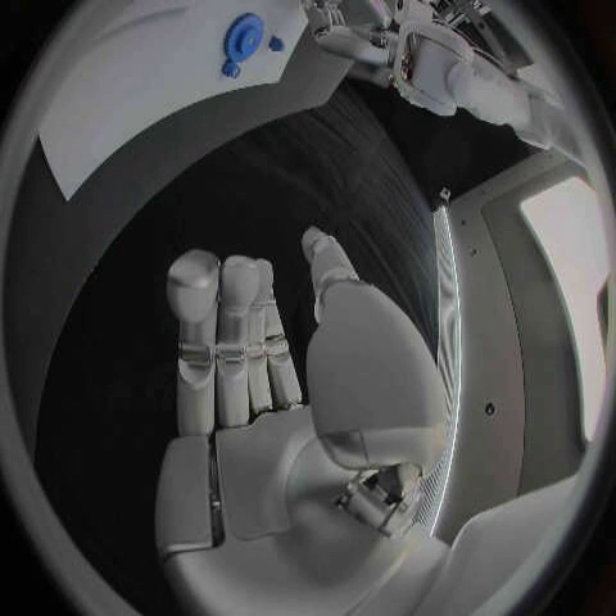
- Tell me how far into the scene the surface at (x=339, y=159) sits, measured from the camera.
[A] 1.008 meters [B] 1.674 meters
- A
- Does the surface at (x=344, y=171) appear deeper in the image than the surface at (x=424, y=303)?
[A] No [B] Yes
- A
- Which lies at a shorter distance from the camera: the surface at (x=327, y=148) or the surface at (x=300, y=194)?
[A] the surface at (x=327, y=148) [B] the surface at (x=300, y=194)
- B
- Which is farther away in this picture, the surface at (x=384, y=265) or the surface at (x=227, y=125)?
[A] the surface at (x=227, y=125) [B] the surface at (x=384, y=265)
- B
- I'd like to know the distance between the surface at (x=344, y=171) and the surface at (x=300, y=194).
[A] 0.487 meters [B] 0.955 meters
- A
